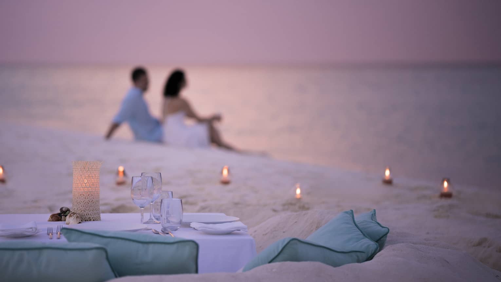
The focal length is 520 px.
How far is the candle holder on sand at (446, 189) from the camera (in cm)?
577.7
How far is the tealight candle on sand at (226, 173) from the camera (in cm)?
602.7
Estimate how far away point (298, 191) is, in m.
5.43
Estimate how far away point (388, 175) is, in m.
6.71
